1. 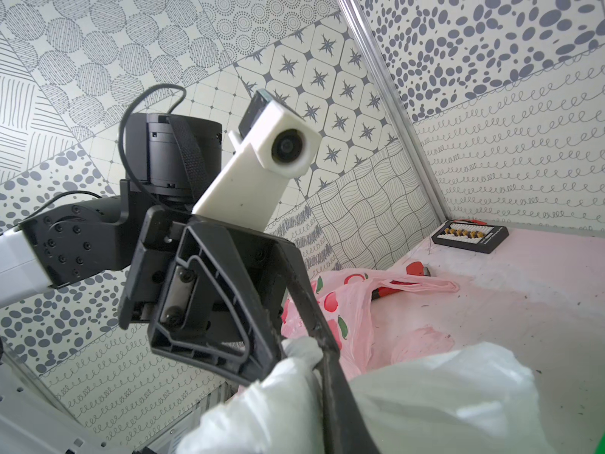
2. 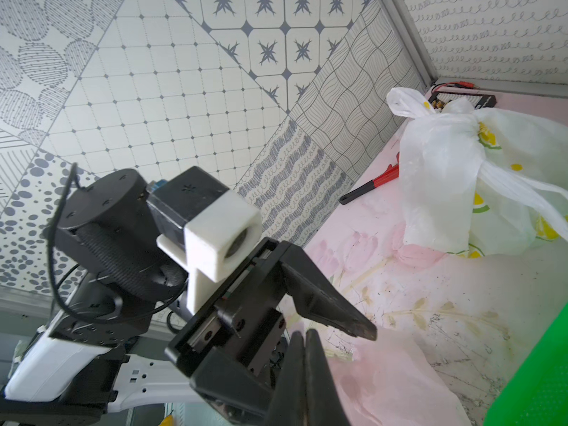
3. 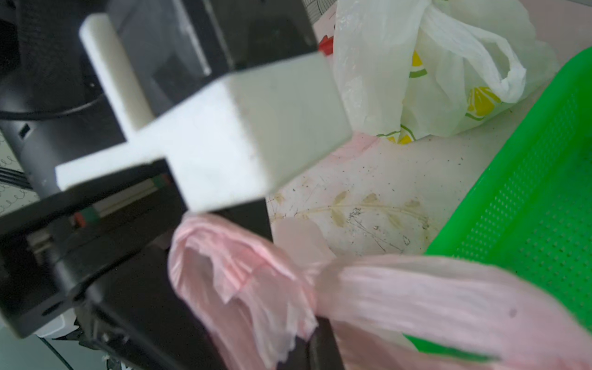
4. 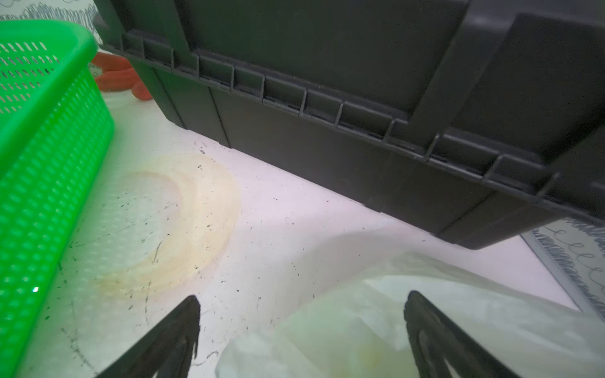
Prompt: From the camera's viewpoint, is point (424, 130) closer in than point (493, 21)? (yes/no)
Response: No

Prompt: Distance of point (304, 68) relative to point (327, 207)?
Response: The vector from point (327, 207) to point (304, 68) has a length of 13cm.

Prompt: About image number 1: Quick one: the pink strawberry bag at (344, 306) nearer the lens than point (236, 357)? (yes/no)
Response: No

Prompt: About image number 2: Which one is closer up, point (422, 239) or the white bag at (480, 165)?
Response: Between point (422, 239) and the white bag at (480, 165), the one that comes first in depth is the white bag at (480, 165).

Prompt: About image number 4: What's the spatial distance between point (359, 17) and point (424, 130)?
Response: Point (359, 17) and point (424, 130) sit about 7cm from each other.

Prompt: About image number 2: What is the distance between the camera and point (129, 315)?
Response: From where the picture was taken, point (129, 315) is about 22cm away.

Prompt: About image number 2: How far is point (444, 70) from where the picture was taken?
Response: Measured from the camera, point (444, 70) is 59cm away.

